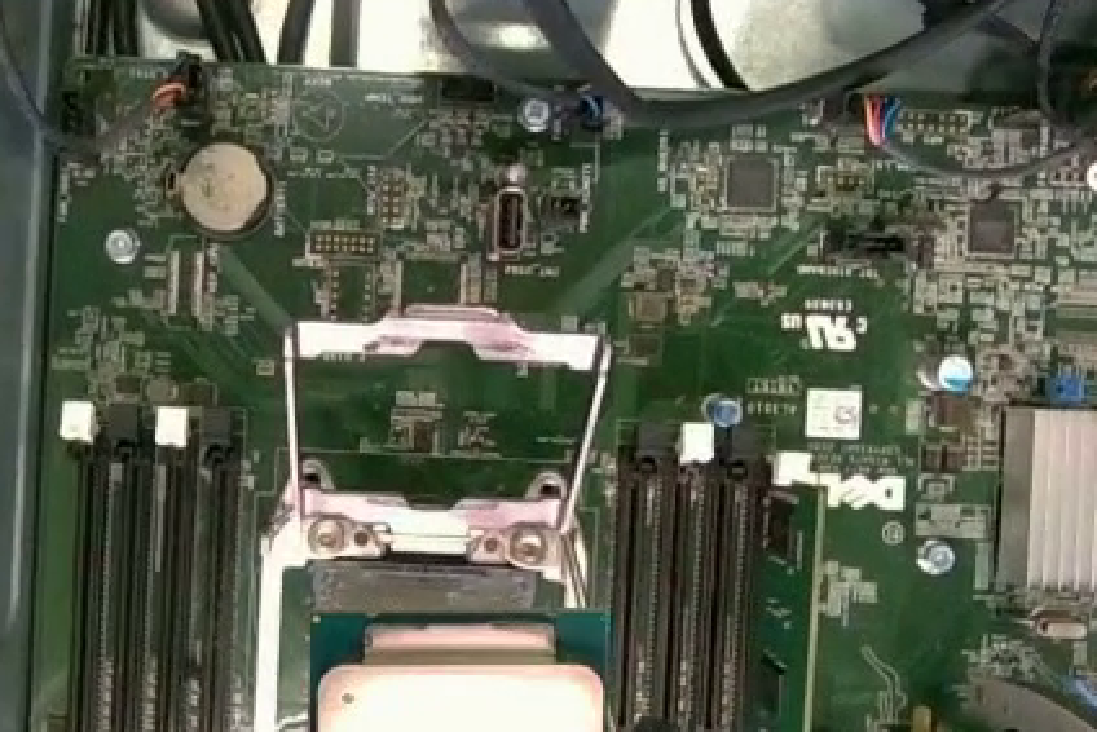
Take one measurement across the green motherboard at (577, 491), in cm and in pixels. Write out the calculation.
Real size ≈ 22.7 cm
Endpoints: (39, 475), (1001, 504)
Size in the image = √((1001 - 39)² + (504 - 475)²) = 962 px
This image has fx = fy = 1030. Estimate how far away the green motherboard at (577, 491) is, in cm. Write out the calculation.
Distance = focal length · real size / size in the image = 1030 · 22.7 / 962 = 24.3 cm
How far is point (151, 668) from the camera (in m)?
0.238
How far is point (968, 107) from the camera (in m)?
0.243
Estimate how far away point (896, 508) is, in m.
0.242
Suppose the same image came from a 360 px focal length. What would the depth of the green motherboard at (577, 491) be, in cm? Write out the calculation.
Distance = focal length · real size / size in the image = 360 · 22.7 / 962 = 8.5 cm
